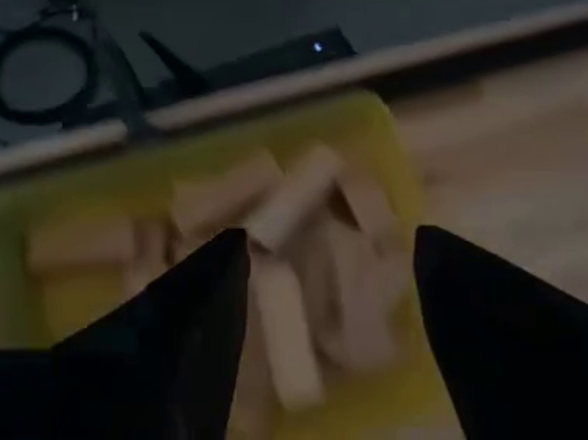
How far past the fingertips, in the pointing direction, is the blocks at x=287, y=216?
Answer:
0.187 m from the fingertips.
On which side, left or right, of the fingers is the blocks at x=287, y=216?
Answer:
From what I can see, left.
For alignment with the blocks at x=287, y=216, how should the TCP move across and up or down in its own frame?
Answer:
Move 0.013 m to the left and 0.082 m down.
